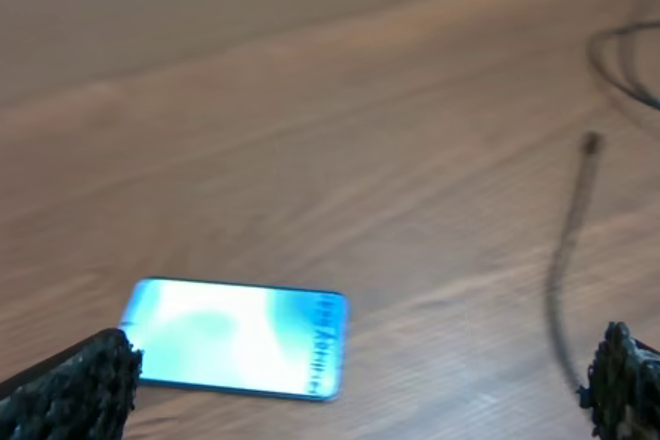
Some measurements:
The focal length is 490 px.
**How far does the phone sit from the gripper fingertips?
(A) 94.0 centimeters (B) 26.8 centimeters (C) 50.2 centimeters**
B

